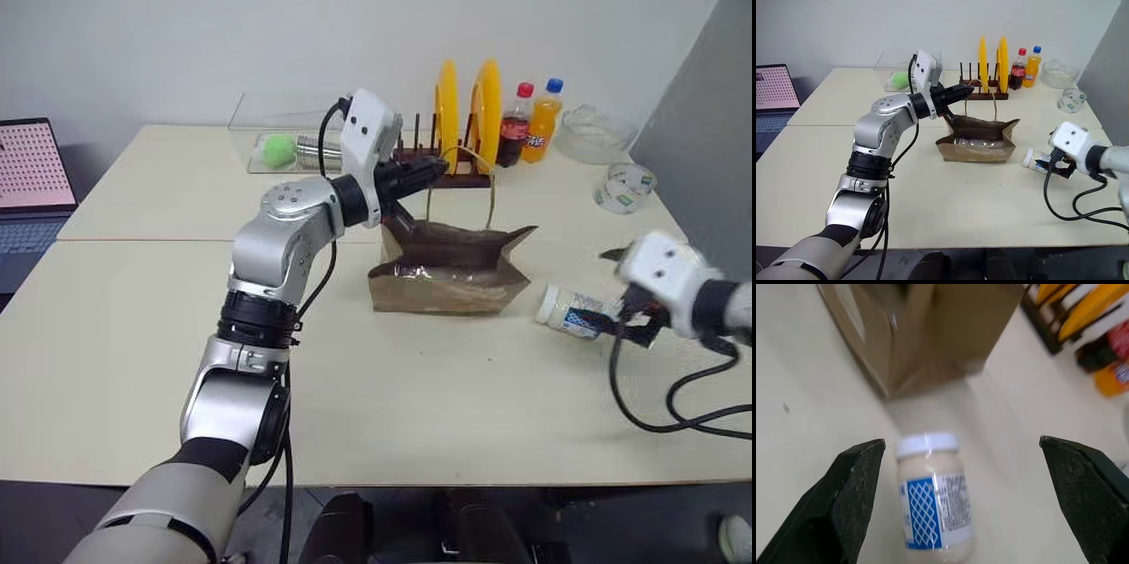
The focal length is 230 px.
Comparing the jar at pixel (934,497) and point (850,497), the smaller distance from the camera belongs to point (850,497).
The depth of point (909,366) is 18.0 cm.
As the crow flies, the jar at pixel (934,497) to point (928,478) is 1.1 cm.
